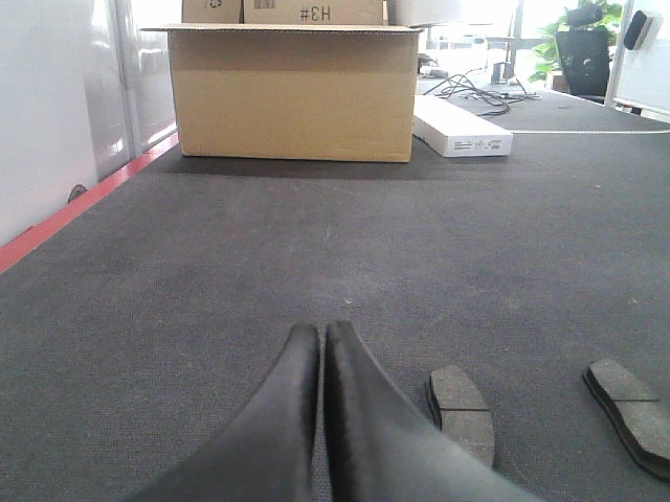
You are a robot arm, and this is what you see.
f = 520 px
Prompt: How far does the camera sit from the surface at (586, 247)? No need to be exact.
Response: Approximately 63 centimetres

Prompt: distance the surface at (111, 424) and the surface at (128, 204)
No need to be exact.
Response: Approximately 47 centimetres

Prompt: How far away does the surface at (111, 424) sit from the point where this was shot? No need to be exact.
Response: Approximately 35 centimetres

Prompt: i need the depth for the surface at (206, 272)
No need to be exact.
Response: Approximately 56 centimetres

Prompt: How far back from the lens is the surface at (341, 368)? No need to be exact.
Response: Approximately 10 centimetres

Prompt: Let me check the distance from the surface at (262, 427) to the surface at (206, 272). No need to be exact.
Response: Approximately 50 centimetres

